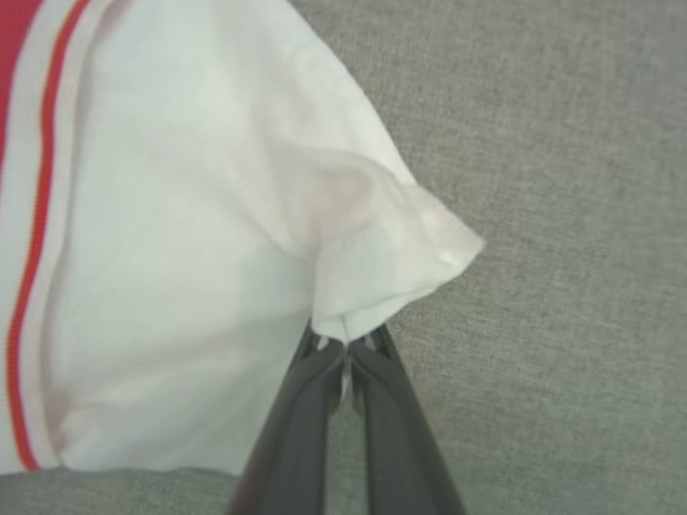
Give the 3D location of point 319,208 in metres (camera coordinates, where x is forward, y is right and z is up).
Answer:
(0.098, -0.006, 0.012)

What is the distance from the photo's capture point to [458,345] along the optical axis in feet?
0.356

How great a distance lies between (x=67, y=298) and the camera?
4.11 inches

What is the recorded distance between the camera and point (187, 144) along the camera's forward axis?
104 mm

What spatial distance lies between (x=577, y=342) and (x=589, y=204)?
0.040 meters

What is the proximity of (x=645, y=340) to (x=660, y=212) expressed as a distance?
0.038m

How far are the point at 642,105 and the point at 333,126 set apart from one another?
9.4cm

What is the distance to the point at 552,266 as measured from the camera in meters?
0.111

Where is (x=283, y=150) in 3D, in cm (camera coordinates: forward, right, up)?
(10.1, -1.6, 2.8)

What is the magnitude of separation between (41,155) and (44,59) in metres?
0.026

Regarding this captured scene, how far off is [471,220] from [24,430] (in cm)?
14.1

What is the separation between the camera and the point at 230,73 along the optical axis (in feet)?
0.337

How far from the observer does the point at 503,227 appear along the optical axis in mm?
110

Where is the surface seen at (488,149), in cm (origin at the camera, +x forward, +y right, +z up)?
(11.0, 4.1, 3.0)

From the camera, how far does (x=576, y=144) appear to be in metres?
0.112

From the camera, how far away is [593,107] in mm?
113

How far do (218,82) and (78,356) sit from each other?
0.086 m

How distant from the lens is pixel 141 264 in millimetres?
105
